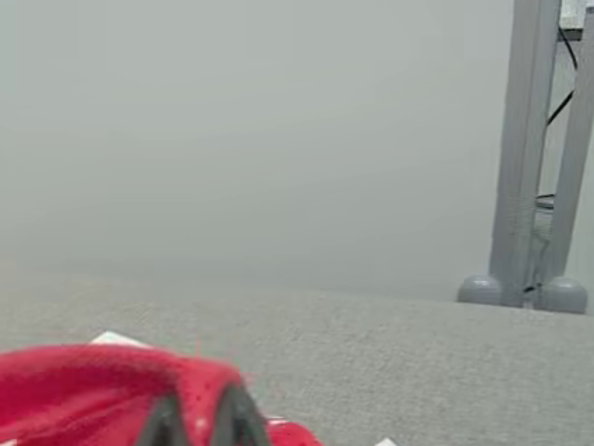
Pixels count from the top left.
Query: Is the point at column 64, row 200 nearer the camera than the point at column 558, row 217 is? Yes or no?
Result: no
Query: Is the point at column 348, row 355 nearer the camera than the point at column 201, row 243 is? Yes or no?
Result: yes
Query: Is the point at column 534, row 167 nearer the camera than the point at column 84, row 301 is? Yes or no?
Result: no
